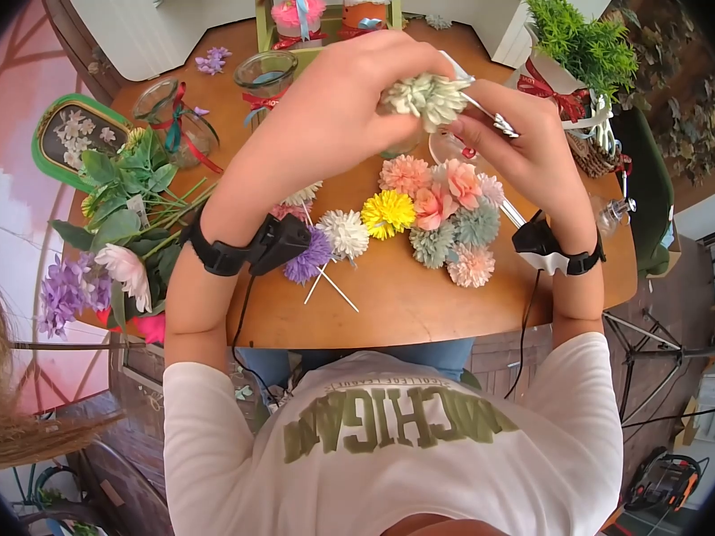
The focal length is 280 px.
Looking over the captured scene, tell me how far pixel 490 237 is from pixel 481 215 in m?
0.031

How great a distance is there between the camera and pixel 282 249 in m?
0.215

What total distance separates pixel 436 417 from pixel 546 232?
0.211 metres

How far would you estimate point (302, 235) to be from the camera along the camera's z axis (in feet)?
0.720

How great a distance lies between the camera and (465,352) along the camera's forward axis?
0.572m

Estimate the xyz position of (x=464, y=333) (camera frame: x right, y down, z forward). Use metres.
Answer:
(0.144, 0.087, 0.340)

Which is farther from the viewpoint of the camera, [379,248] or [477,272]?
[379,248]

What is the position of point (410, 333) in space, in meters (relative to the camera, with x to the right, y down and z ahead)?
(0.067, 0.082, 0.333)

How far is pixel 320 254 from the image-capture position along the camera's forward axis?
295mm

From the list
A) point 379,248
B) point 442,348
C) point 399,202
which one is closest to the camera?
point 399,202

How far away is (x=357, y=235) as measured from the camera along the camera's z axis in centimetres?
31.5

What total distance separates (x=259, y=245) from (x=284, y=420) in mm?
184

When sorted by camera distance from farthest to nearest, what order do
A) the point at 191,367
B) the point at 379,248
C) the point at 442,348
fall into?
the point at 442,348
the point at 379,248
the point at 191,367

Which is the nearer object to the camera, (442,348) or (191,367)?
(191,367)

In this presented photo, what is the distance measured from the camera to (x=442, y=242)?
30.3 cm

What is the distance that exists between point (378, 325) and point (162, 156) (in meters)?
0.432

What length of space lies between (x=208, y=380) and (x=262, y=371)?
375mm

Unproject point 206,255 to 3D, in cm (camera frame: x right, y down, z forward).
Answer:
(-11.1, -0.9, 18.0)

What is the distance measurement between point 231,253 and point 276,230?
0.149ft

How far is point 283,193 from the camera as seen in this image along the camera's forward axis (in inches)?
6.14

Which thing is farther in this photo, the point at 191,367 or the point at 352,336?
the point at 352,336

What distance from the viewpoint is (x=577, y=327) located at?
0.282 m

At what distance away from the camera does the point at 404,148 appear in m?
0.342
